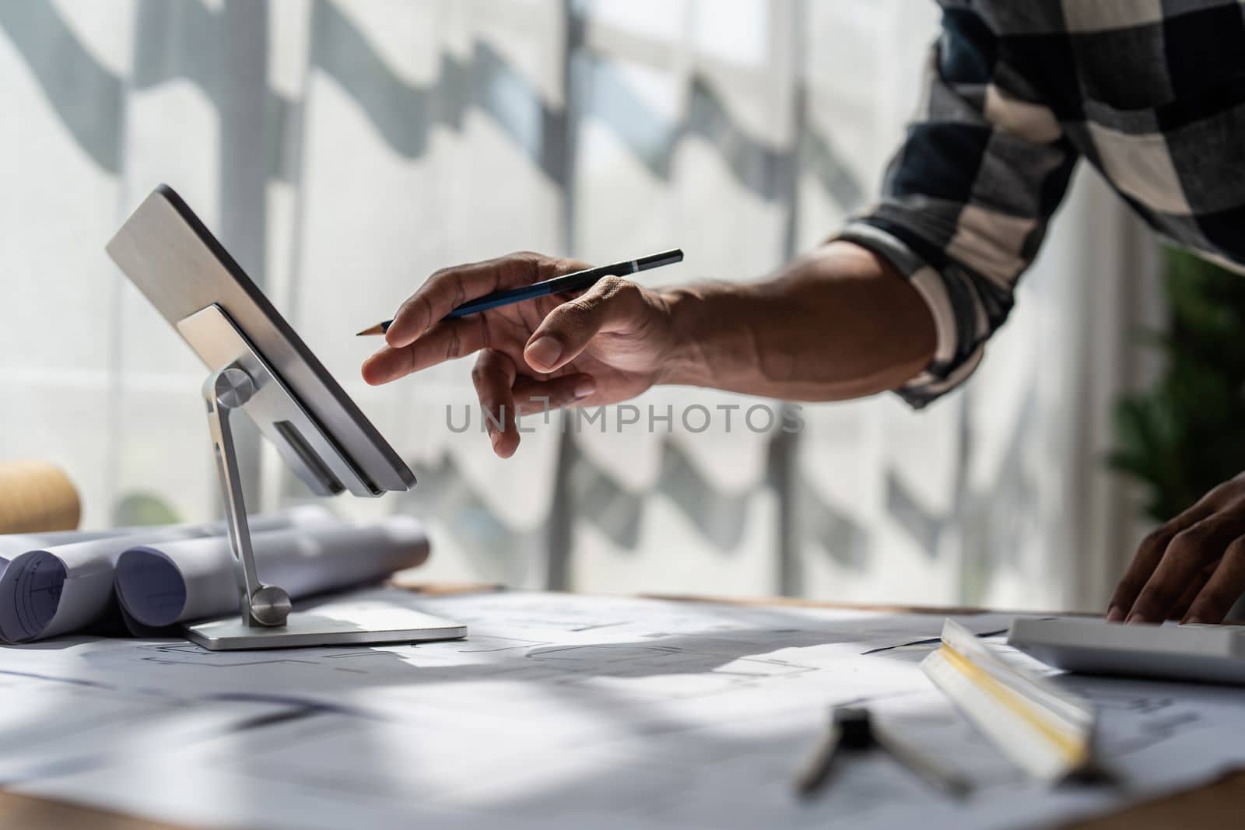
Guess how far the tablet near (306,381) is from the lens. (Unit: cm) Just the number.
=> 83.5
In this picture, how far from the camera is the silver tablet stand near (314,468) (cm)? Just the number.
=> 91.2
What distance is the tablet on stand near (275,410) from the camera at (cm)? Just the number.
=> 87.5
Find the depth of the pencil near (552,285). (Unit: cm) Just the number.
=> 91.8
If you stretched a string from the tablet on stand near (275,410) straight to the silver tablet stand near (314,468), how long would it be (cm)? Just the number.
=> 4.9
